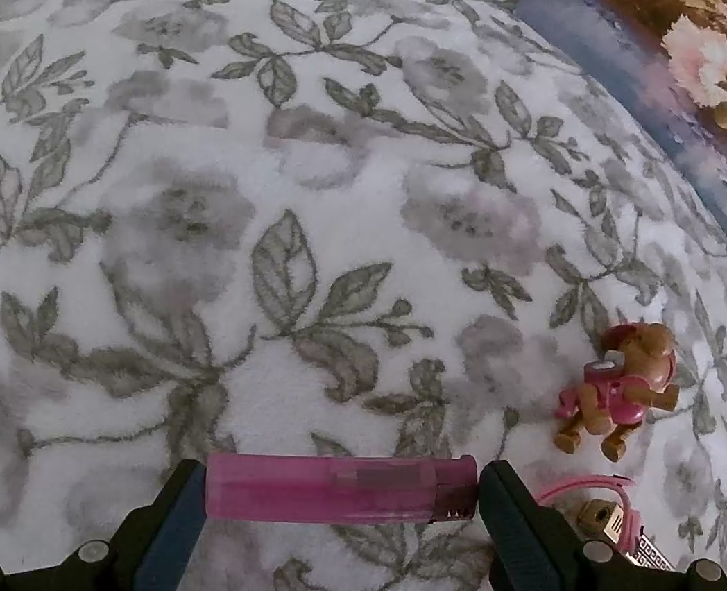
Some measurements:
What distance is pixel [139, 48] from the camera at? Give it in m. 0.191 meters
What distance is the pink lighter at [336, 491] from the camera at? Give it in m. 0.109 meters
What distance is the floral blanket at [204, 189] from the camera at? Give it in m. 0.169 meters
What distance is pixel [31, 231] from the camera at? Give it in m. 0.142 meters
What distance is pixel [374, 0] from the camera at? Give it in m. 0.262 meters
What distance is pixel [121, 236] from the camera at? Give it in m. 0.153 meters
